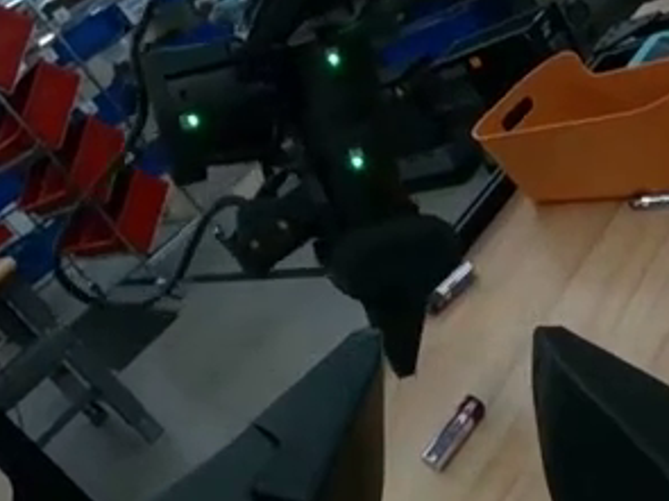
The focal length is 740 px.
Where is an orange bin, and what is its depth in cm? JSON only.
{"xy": [597, 134], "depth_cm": 52.3}
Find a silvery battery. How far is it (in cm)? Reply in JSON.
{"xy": [447, 445], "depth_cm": 43.2}
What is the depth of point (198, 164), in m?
0.400
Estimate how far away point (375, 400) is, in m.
0.087
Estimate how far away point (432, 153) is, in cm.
308.4
